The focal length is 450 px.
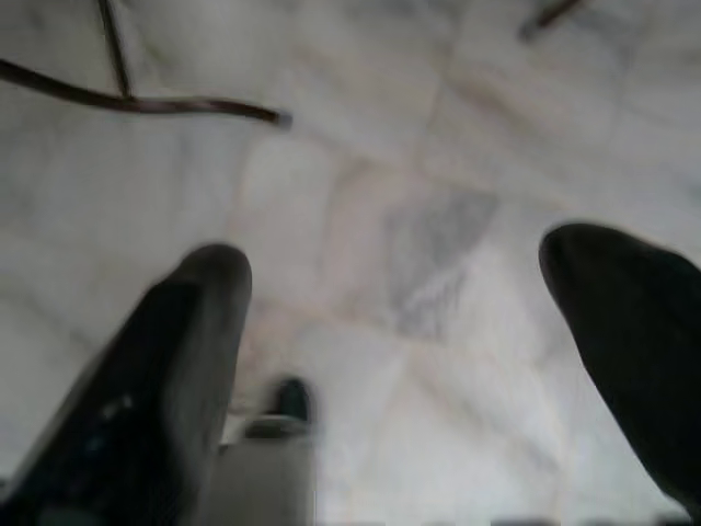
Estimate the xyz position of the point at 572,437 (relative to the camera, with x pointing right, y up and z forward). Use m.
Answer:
(0.314, -0.250, 0.625)

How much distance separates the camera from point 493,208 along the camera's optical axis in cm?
68.8

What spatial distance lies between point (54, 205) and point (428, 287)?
712 mm

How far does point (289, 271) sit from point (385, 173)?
0.216 m

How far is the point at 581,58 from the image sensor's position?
2.746 feet

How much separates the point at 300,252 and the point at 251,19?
1.616 feet

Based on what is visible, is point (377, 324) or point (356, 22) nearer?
point (377, 324)

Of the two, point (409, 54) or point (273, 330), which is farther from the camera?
point (409, 54)

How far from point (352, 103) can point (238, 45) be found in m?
0.266

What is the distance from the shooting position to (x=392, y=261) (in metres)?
0.673

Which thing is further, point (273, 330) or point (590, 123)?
point (590, 123)

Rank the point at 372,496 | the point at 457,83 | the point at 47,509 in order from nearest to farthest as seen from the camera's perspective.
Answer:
1. the point at 47,509
2. the point at 372,496
3. the point at 457,83

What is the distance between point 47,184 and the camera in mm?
838

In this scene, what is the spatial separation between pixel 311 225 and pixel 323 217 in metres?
0.022

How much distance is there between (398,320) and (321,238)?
0.171 meters

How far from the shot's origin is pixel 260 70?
2.621 feet

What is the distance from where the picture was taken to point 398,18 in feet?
2.684

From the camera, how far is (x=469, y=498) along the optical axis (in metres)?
0.619

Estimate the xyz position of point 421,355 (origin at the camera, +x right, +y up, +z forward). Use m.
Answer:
(0.103, -0.139, 0.649)

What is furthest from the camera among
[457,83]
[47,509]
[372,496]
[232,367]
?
[457,83]

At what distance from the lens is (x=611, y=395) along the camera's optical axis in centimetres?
8.3

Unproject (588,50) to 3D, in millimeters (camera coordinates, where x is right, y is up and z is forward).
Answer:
(459, 406, 844)

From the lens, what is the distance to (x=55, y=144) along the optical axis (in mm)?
846
